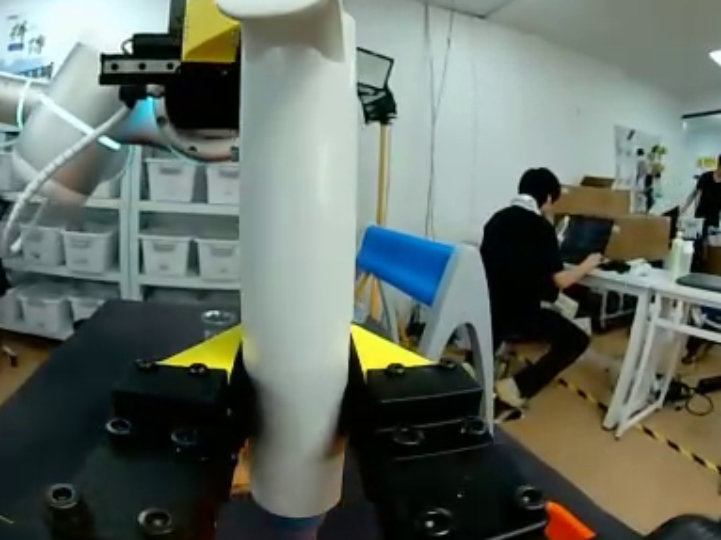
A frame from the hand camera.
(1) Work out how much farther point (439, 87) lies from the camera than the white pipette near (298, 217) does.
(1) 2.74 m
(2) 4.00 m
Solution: 1
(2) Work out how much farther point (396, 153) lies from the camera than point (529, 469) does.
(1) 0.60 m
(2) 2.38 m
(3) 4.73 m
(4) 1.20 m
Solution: 2
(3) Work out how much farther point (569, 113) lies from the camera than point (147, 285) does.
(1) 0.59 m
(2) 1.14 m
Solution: 2
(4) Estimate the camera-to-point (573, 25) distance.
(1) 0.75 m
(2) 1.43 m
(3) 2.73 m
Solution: 3
